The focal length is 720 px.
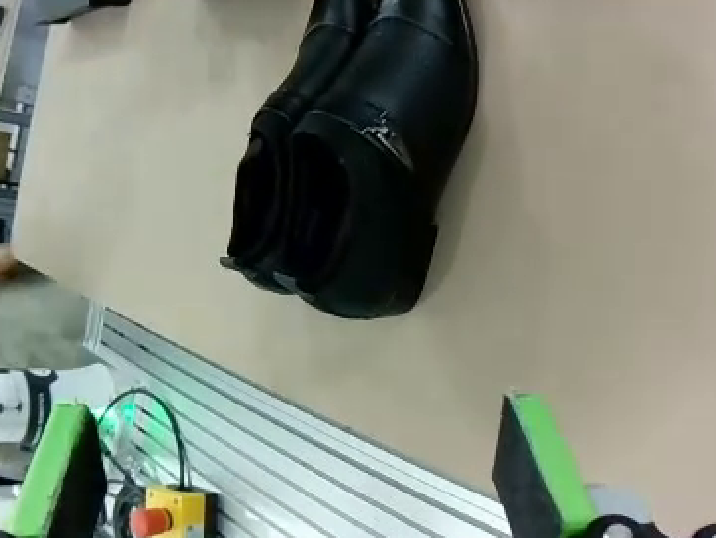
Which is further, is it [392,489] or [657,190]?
[392,489]

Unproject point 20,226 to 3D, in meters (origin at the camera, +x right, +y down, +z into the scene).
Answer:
(-0.562, -0.067, 1.099)

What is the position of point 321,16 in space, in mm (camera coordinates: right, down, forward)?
(-27, -205, 554)

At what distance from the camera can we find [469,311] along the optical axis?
0.48m

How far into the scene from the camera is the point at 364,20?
536mm

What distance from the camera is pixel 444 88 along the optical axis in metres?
0.47

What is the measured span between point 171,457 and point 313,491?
0.30 m

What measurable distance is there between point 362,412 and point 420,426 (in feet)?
0.18

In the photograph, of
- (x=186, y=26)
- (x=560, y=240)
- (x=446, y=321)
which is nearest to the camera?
(x=560, y=240)

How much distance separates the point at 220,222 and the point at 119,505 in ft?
1.83

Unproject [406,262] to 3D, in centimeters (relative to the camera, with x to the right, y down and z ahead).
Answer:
(3.3, -0.5, 48.7)

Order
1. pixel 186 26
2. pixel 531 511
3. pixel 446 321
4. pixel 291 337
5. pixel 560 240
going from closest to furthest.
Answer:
1. pixel 531 511
2. pixel 560 240
3. pixel 446 321
4. pixel 291 337
5. pixel 186 26

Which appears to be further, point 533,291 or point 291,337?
point 291,337

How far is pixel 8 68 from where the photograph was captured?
5.948ft

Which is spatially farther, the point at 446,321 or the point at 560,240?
the point at 446,321

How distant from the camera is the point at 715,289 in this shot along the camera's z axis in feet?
1.20

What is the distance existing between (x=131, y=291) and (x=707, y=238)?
633mm

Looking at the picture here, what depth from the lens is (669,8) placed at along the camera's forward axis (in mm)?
391

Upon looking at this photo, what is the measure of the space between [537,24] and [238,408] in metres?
0.60

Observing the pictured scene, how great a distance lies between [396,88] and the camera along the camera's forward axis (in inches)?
18.45

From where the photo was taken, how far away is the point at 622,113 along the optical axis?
16.29 inches

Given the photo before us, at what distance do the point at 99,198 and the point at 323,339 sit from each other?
1.527ft

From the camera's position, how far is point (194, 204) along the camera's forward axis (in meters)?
0.72
